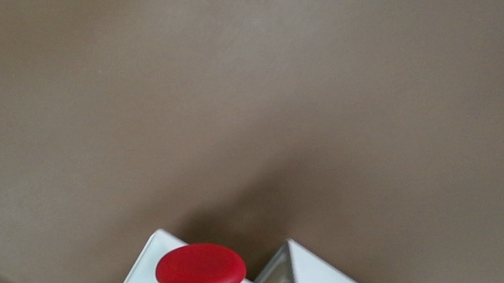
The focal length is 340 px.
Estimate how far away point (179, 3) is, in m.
0.409
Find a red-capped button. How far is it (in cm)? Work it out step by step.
Pixel: (201, 272)
Edge pixels: (156, 273), (245, 273)
Size in pixels = 245 − 156 = 89 px
Real size ≈ 3.8 cm
Distance = focal length × real size ÷ size in pixels = 340 × 3.8 ÷ 89 = 14.5 cm
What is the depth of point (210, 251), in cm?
15.7
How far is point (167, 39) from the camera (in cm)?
42.2
